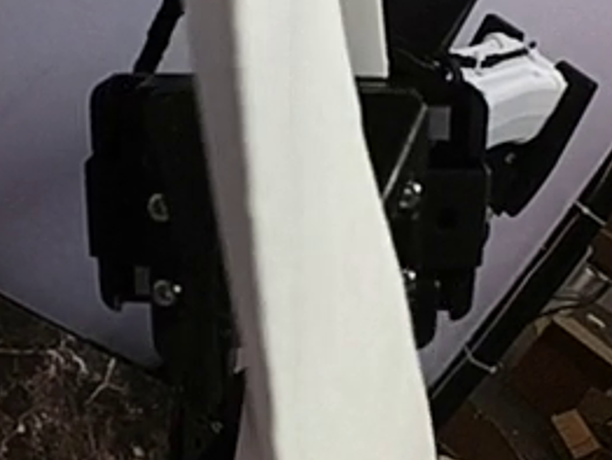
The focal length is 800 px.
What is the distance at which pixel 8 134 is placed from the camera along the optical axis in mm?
734

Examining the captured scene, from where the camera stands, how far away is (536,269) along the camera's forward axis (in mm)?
841

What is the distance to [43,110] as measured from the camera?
729 millimetres

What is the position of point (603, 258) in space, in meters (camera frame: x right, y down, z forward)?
(0.327, 0.035, 0.843)

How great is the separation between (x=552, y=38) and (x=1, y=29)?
20.87 inches

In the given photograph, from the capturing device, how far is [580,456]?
3.488 meters

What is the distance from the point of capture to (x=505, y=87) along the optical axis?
1.473 ft

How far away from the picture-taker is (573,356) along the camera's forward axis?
373.1 centimetres

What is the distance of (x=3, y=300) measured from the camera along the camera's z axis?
0.724 metres

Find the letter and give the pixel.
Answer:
(318, 283)

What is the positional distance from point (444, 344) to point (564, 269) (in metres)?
0.156

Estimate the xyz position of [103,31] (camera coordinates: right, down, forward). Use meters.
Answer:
(-0.186, -0.181, 0.705)

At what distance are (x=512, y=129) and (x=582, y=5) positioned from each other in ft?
1.070

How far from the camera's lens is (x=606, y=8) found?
0.737 m
